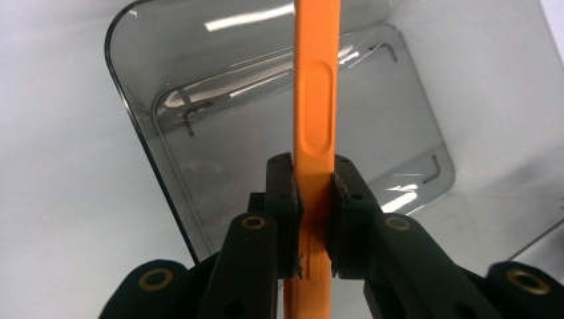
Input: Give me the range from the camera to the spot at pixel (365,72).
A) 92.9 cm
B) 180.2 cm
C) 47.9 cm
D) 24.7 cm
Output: D)
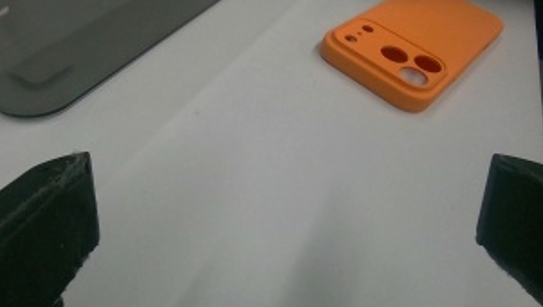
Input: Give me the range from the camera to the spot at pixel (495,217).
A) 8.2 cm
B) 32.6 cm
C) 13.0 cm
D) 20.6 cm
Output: A)
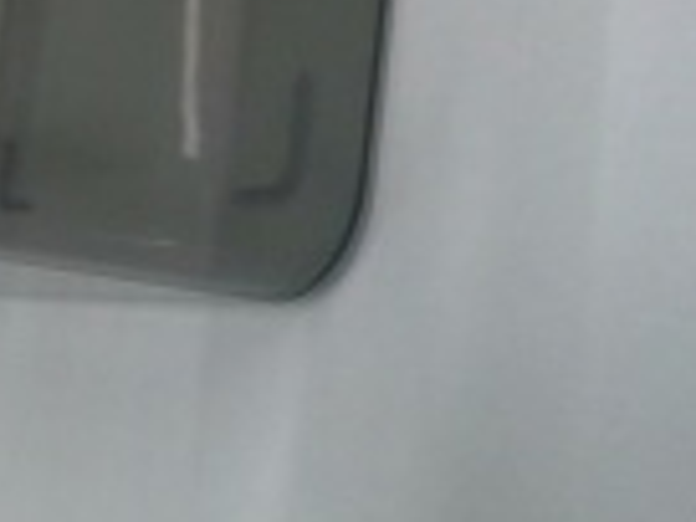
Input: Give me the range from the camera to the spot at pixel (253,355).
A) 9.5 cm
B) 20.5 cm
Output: B)
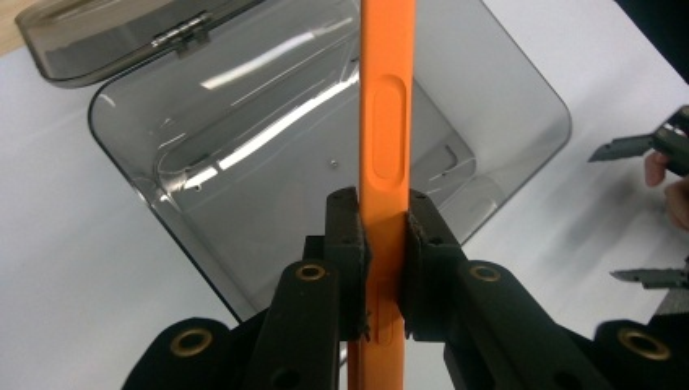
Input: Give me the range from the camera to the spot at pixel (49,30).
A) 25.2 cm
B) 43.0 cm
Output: A)
